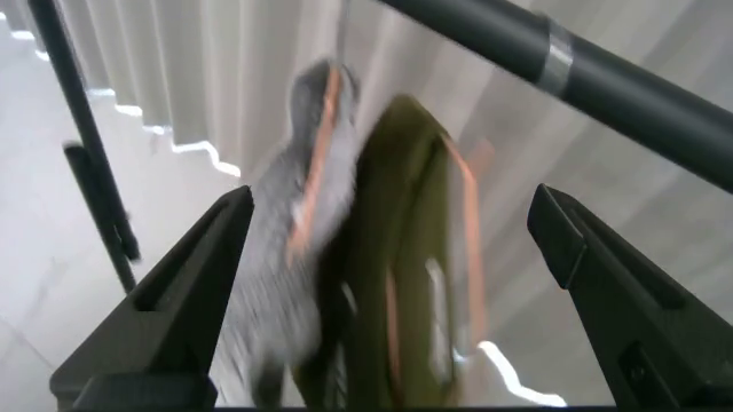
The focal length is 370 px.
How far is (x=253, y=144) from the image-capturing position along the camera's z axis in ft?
4.242

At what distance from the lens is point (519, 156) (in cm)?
81.4

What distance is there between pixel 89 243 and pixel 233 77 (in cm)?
71.3

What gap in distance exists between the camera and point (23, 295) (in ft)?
3.417

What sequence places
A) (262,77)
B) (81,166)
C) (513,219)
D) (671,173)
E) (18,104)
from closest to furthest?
(81,166)
(671,173)
(513,219)
(262,77)
(18,104)

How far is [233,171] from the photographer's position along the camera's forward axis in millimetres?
1523

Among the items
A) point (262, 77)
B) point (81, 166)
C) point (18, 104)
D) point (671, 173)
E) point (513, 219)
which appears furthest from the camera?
point (18, 104)

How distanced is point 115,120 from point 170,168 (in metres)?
0.363

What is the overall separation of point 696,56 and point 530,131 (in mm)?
274

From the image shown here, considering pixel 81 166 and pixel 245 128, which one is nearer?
pixel 81 166

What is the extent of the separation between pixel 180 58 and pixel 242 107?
1.038 feet

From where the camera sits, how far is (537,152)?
30.78 inches

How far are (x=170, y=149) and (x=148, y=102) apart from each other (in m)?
0.200

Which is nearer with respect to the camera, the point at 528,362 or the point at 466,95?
the point at 466,95

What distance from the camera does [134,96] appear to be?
60.24 inches

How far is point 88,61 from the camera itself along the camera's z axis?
1.533 m

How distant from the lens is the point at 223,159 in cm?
152.2

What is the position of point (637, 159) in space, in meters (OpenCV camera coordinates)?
(0.514, -0.082, 0.686)

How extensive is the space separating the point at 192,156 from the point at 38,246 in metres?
0.611

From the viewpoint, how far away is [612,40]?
60.2cm

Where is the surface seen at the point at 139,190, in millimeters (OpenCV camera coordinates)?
(-833, -48, 1374)

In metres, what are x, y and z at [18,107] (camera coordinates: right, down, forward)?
(-1.376, -0.384, 1.472)

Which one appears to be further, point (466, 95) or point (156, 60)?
point (156, 60)
